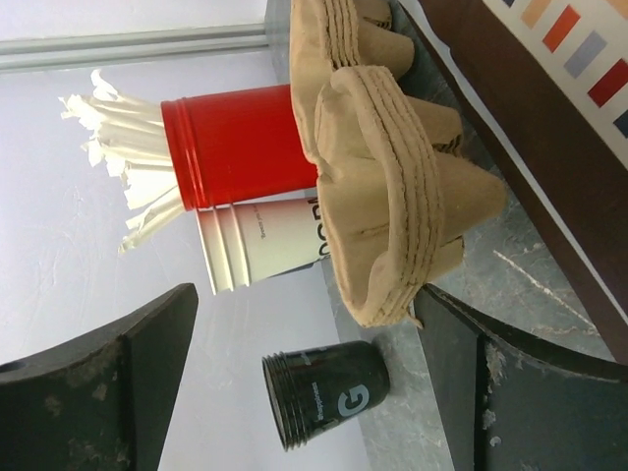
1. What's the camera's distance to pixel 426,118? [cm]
17.4 cm
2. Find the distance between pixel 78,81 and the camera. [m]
0.558 m
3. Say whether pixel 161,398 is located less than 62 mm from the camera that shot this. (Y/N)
N
